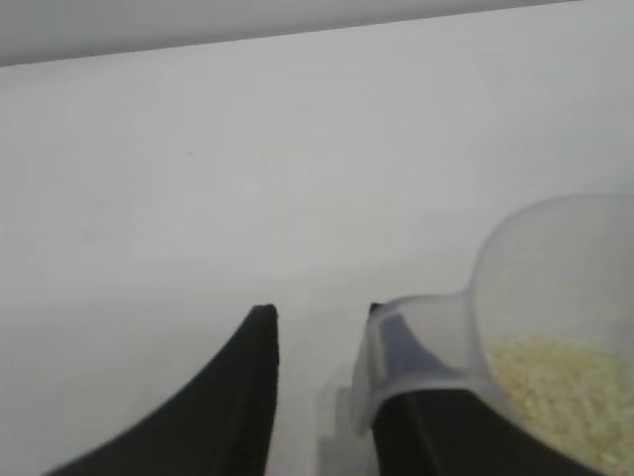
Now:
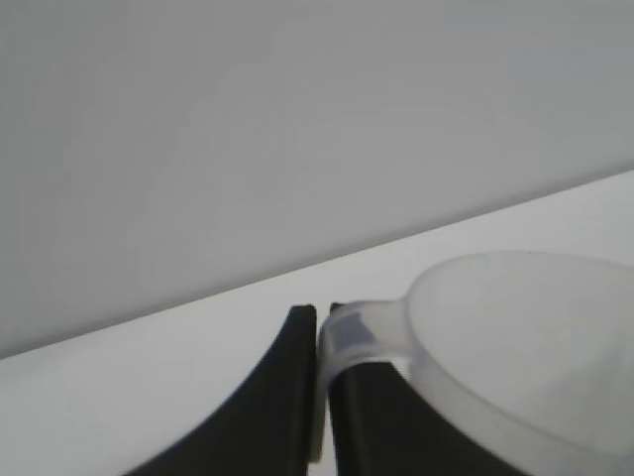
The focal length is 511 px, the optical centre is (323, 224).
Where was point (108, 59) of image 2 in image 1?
out of view
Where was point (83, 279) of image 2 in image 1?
out of view
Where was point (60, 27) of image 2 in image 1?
out of view
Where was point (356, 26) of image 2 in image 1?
out of view
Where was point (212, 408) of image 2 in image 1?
[254, 139]
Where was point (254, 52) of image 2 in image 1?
out of view
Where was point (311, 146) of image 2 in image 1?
out of view
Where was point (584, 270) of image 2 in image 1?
out of view
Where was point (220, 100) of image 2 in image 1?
out of view
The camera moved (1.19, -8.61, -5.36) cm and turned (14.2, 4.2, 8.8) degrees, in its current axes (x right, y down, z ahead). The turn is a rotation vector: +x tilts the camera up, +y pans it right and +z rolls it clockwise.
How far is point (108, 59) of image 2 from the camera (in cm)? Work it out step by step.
Same point in image 1: out of view, so can't triangulate
Depth by eye ≈ 29.7 cm
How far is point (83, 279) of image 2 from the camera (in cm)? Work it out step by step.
Same point in image 1: out of view, so can't triangulate
Depth by eye ≈ 36.9 cm
